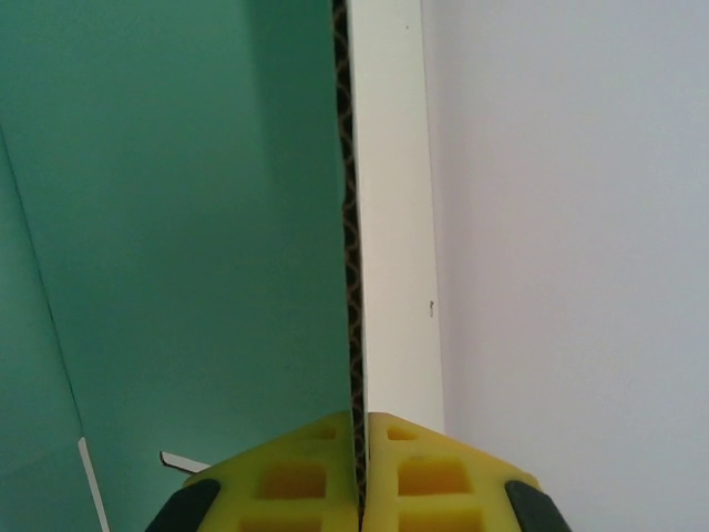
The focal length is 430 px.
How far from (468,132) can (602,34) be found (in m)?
0.138

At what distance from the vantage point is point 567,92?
0.390m

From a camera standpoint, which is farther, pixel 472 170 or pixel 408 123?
pixel 472 170

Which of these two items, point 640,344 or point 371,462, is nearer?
point 371,462

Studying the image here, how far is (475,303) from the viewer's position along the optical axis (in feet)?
1.703

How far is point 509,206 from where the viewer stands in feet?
1.496

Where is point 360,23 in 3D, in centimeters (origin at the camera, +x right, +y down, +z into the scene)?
(0.3, -16.5, 29.4)

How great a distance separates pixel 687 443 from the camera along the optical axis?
0.453 m

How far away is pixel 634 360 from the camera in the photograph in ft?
1.473

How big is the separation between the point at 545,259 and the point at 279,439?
0.438 meters

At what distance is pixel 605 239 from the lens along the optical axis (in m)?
0.420

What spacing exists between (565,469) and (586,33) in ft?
1.617

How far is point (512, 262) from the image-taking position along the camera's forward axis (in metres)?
0.477

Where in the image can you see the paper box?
(177, 222)

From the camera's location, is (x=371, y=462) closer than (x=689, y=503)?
Yes

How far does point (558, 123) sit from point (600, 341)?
233 millimetres

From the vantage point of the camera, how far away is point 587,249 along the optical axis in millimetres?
432

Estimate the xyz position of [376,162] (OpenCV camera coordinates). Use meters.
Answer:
(0.015, -0.078, 0.329)
